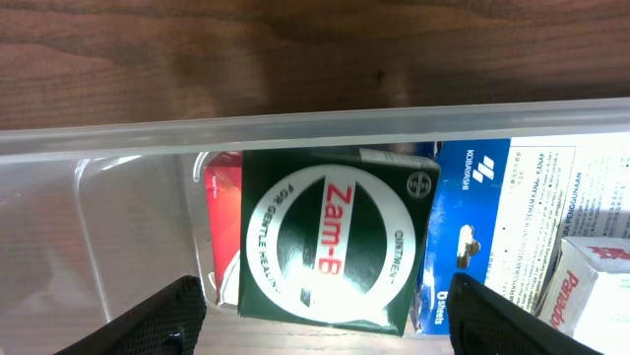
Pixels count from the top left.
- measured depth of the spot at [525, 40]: 0.145 m.
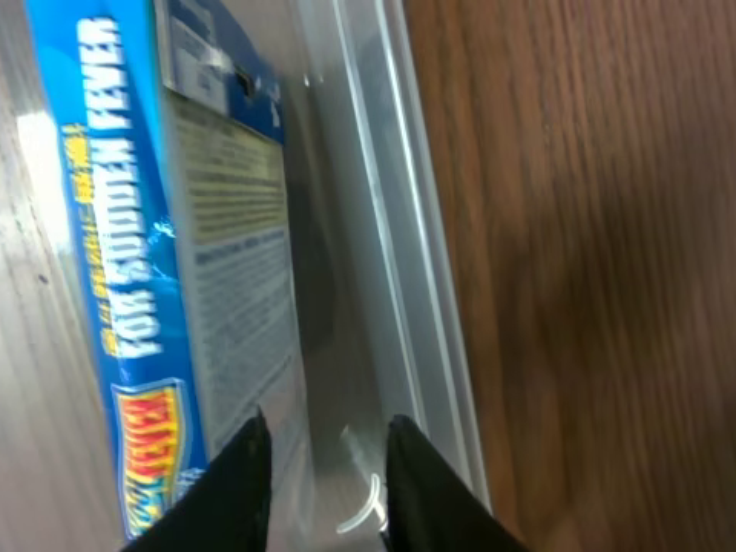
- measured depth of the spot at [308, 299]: 0.207 m.
